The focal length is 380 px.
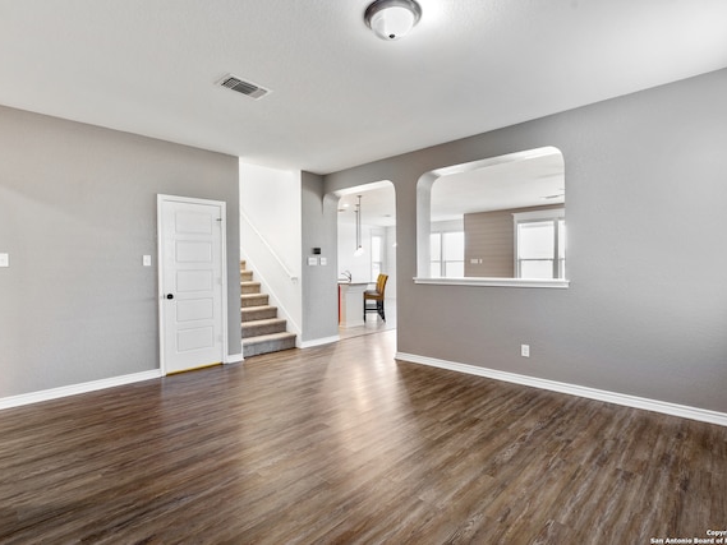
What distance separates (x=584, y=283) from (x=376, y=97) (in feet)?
8.53

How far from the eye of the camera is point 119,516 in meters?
1.92

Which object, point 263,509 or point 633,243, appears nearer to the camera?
point 263,509

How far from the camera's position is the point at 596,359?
3.66 meters

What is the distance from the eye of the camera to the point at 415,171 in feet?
16.3

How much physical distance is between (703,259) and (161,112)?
4892 millimetres

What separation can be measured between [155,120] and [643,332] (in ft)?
16.4

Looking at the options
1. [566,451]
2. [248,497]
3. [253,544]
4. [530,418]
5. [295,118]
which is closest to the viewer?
[253,544]

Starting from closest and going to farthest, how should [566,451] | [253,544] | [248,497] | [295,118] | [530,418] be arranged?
1. [253,544]
2. [248,497]
3. [566,451]
4. [530,418]
5. [295,118]

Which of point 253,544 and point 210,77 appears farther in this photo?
point 210,77

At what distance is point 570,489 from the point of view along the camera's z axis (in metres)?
2.19

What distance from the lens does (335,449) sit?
2.63 m

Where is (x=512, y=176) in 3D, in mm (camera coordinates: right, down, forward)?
(2533, -1631, 6630)

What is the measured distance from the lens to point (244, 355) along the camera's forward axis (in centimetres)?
535

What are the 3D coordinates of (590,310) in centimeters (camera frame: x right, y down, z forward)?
(213, 36, 368)

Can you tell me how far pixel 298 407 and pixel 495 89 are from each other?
3.25 meters

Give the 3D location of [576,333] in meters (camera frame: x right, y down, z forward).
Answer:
(2.04, 0.59, 3.76)

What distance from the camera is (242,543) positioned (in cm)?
174

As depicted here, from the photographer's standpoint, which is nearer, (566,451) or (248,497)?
(248,497)

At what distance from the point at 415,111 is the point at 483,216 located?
7513mm

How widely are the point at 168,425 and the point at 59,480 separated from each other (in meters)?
0.83

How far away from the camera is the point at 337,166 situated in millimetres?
5713

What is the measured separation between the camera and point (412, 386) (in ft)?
13.2
